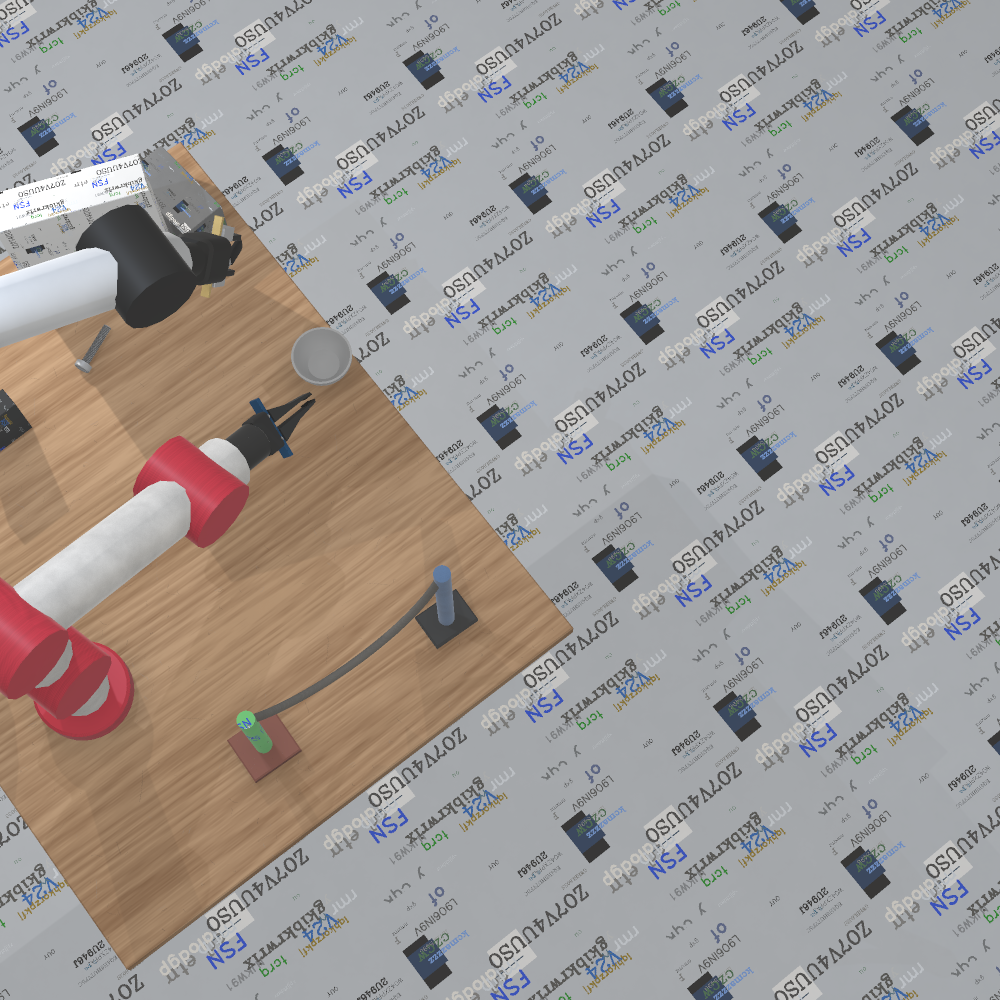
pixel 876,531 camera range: 3.39 m
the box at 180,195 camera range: 2.48 m
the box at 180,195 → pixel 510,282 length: 1.15 m
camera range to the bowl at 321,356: 2.49 m
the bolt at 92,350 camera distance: 2.47 m
